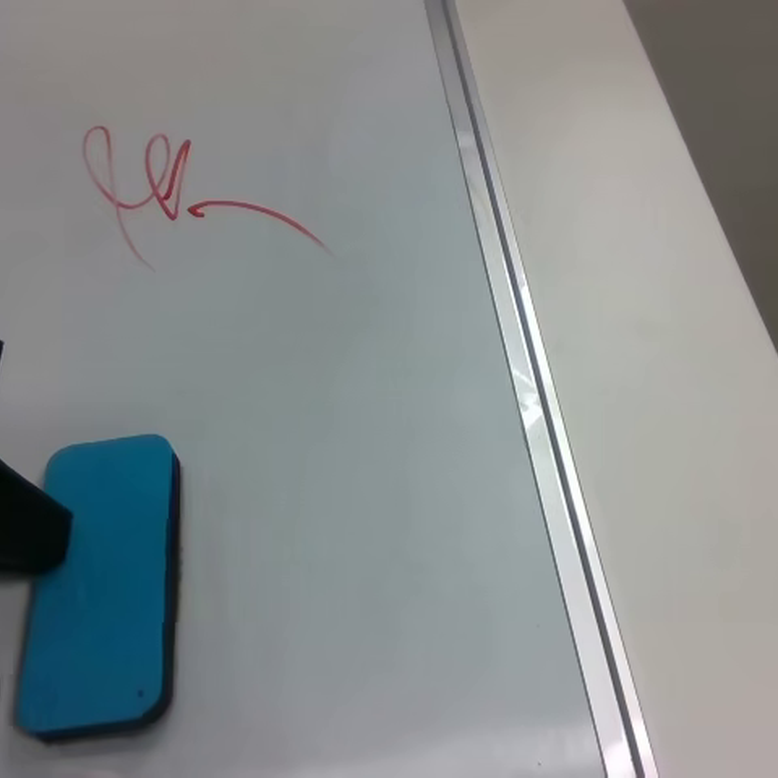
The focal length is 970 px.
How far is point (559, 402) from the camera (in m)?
0.46
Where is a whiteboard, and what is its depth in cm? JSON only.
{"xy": [376, 406], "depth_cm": 45.2}
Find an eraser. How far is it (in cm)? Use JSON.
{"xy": [101, 587], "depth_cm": 38.7}
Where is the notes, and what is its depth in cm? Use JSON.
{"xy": [183, 193], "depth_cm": 53.0}
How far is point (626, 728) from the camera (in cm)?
36.4
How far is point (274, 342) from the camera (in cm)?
47.3
